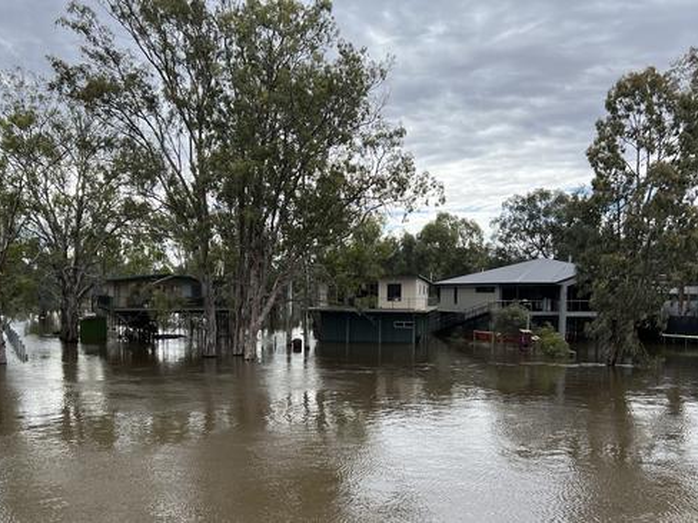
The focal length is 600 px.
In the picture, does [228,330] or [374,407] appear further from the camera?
[228,330]

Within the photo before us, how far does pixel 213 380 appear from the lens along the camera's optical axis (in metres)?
23.8

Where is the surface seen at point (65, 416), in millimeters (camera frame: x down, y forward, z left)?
(4264, 16096, 7802)

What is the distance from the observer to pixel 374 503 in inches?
385

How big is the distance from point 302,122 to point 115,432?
17770 millimetres

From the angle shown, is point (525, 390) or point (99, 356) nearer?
point (525, 390)

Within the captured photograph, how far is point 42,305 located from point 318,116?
5220 centimetres

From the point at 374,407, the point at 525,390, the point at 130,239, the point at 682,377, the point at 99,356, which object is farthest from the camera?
the point at 130,239

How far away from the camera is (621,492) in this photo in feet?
34.9

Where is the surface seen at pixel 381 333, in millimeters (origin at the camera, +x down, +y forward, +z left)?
(5170, 43035, -2279)

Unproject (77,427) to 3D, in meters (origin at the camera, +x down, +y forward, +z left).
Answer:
(4.18, 14.73, 6.81)

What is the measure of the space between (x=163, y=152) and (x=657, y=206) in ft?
77.0

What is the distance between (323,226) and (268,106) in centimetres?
660

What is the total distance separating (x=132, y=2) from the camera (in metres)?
28.0

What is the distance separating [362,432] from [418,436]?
1.40 metres

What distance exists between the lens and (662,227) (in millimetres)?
26222

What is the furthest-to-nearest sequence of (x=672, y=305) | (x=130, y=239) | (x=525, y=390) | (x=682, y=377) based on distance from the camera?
(x=672, y=305)
(x=130, y=239)
(x=682, y=377)
(x=525, y=390)

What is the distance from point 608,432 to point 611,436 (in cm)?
52

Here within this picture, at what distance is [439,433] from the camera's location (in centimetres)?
1476

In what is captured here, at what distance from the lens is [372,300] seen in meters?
39.4

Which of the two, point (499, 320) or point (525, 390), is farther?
point (499, 320)

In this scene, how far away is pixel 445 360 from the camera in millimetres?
32412

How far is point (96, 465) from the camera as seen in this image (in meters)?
11.5
